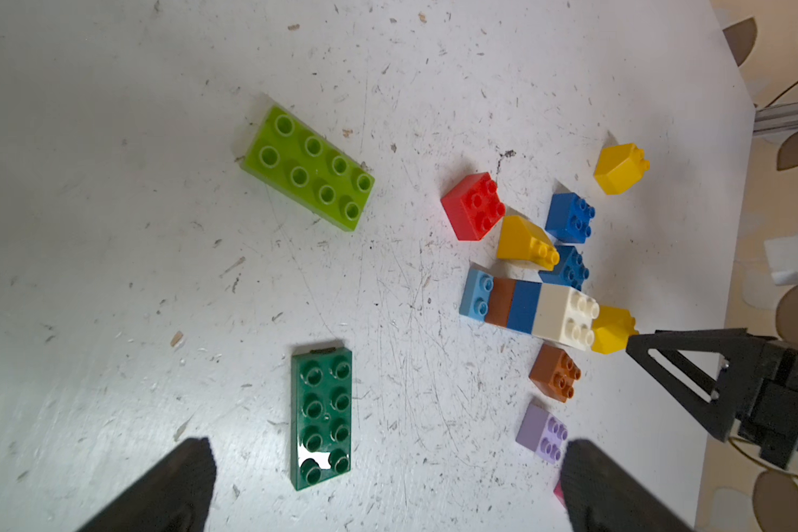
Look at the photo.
Estimate the left/right move needed to align the gripper with the lime green oblong brick at [290, 159]. Use inches. Number only. Positive means right.

-1.9

What's the along-axis gap between the gripper tips and the lime green oblong brick at [290, 159], in inches? Number only.

4.5

